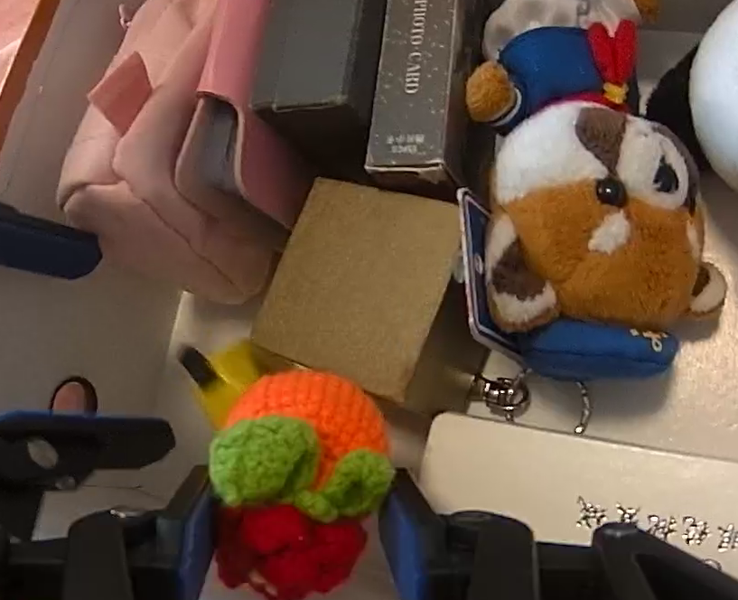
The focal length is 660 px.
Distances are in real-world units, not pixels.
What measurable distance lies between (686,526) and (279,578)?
10.9cm

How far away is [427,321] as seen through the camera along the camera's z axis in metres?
0.19

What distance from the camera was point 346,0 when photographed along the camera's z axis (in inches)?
7.50

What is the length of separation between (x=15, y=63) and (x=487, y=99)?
15.3 cm

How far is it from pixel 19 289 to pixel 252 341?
8.3 cm

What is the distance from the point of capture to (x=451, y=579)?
0.297 ft

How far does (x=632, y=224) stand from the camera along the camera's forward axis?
0.516 ft

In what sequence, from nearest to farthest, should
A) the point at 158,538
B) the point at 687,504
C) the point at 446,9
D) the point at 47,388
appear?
the point at 158,538
the point at 687,504
the point at 446,9
the point at 47,388

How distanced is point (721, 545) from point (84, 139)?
0.22 m

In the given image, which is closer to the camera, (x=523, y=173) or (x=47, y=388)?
(x=523, y=173)

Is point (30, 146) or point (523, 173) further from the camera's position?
point (30, 146)

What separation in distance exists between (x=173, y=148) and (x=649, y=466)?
0.543 ft

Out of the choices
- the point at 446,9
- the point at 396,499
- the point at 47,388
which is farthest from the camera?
the point at 47,388

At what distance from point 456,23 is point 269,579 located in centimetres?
16.1

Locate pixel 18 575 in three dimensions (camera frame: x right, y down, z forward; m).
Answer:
(-0.047, 0.038, 0.078)

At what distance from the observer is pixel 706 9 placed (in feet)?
0.61

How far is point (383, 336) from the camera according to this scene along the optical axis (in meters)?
0.19

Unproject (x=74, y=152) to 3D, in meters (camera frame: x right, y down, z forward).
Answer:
(-0.095, -0.049, 0.201)

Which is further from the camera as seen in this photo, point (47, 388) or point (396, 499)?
point (47, 388)

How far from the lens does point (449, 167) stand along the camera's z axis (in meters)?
0.19

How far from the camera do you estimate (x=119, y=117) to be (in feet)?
0.63

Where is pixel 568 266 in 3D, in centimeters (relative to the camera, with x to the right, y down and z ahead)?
(5.0, -0.9, 16.2)

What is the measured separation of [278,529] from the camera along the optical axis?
11.5 cm
